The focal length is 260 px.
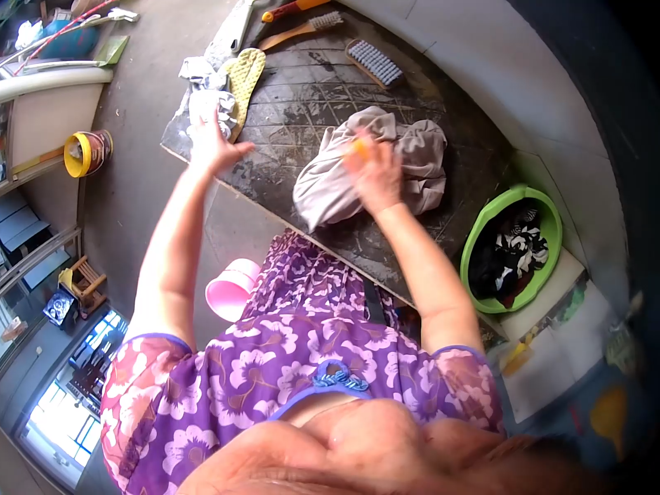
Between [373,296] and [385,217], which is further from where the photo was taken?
[373,296]

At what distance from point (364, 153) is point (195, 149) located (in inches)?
11.45

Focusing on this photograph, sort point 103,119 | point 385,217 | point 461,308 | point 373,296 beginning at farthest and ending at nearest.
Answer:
point 103,119, point 373,296, point 385,217, point 461,308

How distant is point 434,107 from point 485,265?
0.423 meters

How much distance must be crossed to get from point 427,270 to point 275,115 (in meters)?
0.412

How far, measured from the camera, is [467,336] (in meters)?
0.283

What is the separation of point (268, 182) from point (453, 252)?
0.467 meters

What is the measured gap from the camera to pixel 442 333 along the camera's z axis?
11.90 inches

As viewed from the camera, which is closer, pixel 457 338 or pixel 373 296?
pixel 457 338

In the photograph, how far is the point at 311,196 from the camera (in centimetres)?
48.9

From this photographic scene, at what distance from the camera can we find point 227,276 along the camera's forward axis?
1269 millimetres

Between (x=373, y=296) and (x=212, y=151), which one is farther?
(x=373, y=296)

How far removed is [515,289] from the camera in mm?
663

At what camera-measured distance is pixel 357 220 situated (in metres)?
0.551

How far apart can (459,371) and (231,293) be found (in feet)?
4.068

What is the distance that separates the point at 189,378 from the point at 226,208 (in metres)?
1.324

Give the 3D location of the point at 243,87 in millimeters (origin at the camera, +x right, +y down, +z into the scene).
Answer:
(-171, -337, 431)

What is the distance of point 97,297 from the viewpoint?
194.3 cm

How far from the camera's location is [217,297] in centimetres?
126.3

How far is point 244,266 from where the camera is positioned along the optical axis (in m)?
1.357

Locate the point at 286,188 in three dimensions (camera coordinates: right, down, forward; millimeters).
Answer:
(-91, -124, 522)

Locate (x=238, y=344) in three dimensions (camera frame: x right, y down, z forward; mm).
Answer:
(-91, 98, 232)

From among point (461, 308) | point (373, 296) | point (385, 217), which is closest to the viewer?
point (461, 308)
